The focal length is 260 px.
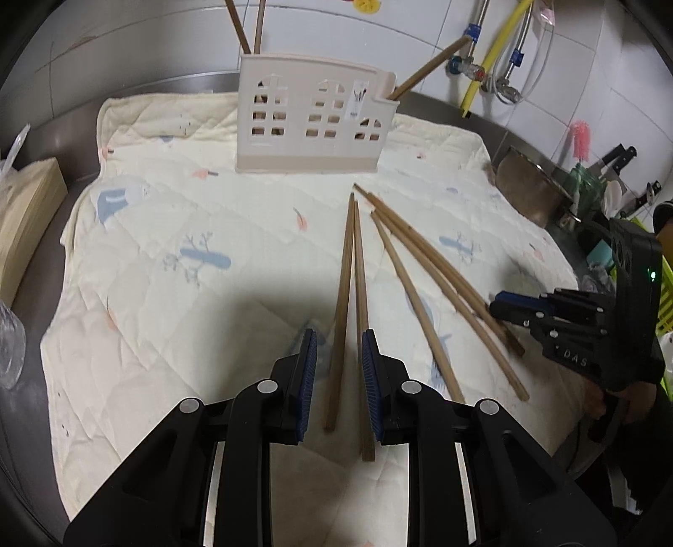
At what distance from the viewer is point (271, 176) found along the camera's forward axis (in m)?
0.283

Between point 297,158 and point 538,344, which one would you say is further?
point 297,158

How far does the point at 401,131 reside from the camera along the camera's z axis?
41.0 cm

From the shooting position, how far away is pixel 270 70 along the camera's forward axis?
0.192 metres

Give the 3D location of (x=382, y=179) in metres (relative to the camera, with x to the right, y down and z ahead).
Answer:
(0.059, -0.125, 0.333)

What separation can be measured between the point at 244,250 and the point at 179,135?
0.746ft

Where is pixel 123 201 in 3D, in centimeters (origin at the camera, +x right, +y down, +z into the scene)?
(-23.0, -7.5, 19.8)

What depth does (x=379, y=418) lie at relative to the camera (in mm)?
69

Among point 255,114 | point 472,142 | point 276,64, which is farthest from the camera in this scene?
point 472,142

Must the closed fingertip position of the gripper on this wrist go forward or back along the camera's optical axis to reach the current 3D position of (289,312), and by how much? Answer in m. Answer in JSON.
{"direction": "forward", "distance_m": 0.046}

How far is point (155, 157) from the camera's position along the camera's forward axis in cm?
25.0

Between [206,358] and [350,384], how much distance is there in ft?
0.300

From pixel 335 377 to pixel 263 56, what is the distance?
0.284 meters

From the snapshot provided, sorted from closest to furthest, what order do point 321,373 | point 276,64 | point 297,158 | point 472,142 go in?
point 321,373 → point 276,64 → point 297,158 → point 472,142

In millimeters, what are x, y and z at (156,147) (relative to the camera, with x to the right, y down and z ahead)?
(-246, -168, 255)

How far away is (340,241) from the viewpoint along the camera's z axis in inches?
9.22

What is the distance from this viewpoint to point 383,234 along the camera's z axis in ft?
0.812

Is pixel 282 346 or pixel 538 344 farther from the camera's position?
pixel 538 344

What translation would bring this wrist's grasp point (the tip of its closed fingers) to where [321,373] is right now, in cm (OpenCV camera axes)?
(-1.0, 2.8, 2.2)

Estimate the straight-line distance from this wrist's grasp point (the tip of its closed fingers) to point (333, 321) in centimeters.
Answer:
4.8

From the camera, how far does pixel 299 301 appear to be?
0.184 meters

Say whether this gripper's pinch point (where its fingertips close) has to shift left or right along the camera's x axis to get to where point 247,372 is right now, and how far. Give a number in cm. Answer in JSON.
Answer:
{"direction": "left", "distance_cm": 5.5}

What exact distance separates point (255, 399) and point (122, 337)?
0.135 m

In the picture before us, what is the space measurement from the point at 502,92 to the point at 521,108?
0.156 m

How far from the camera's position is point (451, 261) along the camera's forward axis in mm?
250

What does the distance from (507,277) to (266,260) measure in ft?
0.847

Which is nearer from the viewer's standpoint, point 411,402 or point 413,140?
point 411,402
